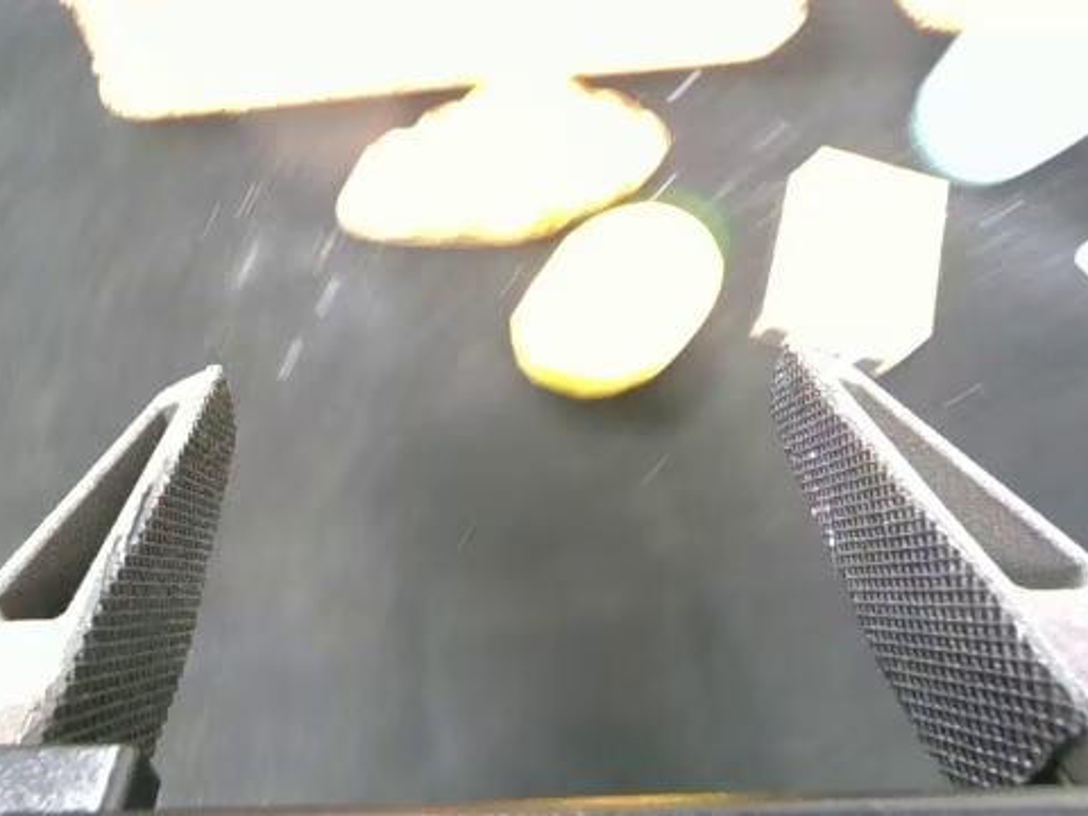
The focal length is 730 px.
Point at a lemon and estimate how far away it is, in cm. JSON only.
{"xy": [619, 295], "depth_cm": 28.5}
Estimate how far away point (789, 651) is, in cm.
27.2
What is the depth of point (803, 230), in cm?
35.0
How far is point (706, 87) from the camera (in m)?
0.422
